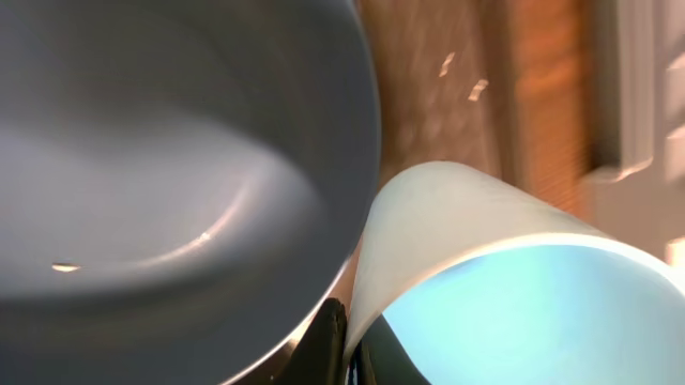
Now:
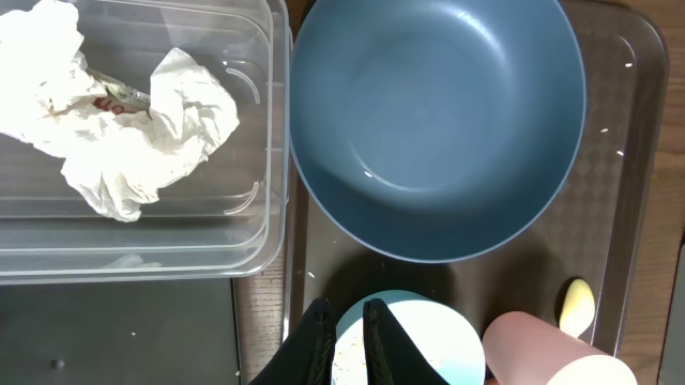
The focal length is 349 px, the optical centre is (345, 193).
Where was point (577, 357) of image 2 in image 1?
out of view
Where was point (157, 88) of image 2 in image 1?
out of view
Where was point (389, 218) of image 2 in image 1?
[125, 328]
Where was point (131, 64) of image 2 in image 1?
out of view
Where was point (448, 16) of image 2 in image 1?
out of view
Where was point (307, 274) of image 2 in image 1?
out of view
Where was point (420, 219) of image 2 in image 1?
[186, 305]
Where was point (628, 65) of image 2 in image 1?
out of view
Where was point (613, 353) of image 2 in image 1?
hidden
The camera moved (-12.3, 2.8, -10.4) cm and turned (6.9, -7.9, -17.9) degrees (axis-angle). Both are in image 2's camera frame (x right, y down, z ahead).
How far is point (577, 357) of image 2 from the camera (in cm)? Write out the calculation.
In image 1: out of view, so can't triangulate
Depth by eye ≈ 21.8 cm
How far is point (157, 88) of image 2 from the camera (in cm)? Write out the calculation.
In image 1: out of view, so can't triangulate
Depth by eye ≈ 19.7 cm
